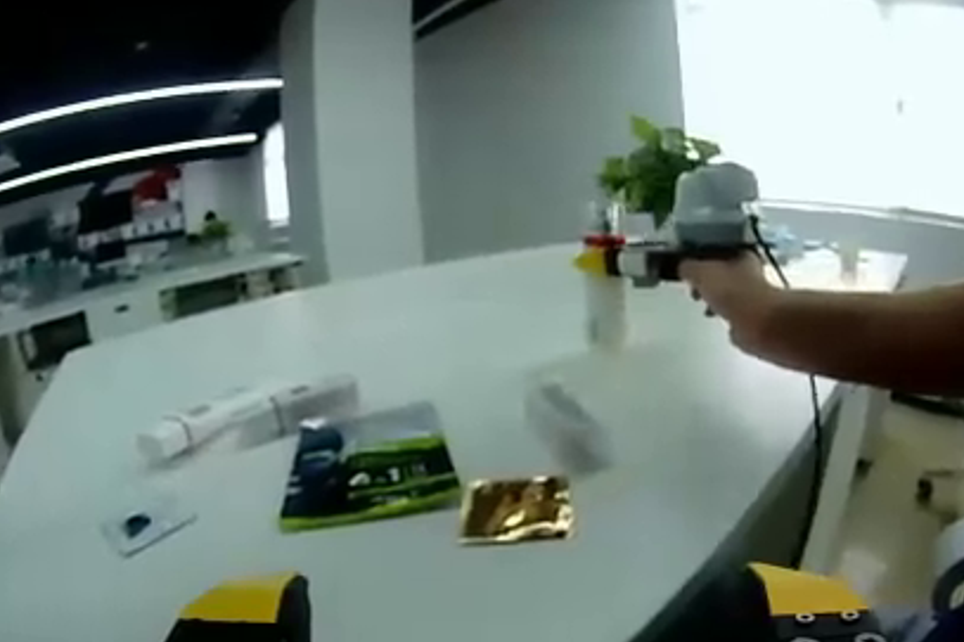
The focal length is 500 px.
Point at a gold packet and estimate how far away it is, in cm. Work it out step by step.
Pixel: (505, 510)
Edge pixels: (464, 513), (572, 507)
Apparent span = √((572 − 464)² + (513 − 507)²) = 108 px
Physical span ≈ 6.3 cm
Distance = focal length × physical span ÷ apparent span = 500 × 6.3 ÷ 108 = 29.2 cm
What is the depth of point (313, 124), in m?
2.569
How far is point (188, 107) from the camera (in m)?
4.066
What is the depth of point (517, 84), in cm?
311.0
